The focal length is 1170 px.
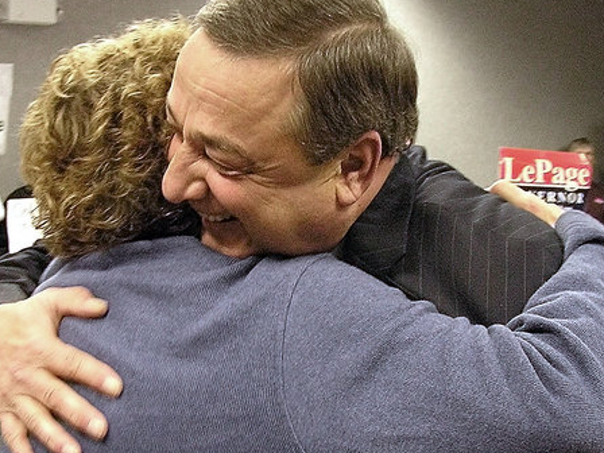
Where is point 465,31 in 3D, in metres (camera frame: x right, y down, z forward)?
(1.33, -1.58, 9.43)

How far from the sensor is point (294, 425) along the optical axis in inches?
36.2

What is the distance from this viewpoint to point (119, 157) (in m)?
1.14

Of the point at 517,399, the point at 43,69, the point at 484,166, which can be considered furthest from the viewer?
the point at 484,166

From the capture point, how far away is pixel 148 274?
106 cm

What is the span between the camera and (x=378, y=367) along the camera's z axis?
3.03 feet

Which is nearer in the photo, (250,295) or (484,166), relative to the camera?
(250,295)

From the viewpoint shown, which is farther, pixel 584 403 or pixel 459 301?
pixel 459 301

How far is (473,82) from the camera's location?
9476mm

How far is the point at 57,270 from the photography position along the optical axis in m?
1.23

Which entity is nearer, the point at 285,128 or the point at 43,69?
the point at 285,128

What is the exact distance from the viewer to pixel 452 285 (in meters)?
1.10

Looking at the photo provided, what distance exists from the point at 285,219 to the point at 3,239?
19.2ft

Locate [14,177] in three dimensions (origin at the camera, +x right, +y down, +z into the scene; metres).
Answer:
(-1.70, -0.29, 6.98)

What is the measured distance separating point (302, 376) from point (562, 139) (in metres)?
9.55

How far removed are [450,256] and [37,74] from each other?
6.29 meters

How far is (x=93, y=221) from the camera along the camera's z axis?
3.66 ft

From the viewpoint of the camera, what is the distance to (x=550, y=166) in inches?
138

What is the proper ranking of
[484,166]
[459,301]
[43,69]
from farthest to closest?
[484,166]
[43,69]
[459,301]

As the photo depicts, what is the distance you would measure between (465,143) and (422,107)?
0.67 metres

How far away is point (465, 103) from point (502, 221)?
8.42 metres

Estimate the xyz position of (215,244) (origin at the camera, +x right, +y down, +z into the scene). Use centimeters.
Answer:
(-8, 2, 108)

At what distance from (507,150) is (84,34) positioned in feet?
14.4
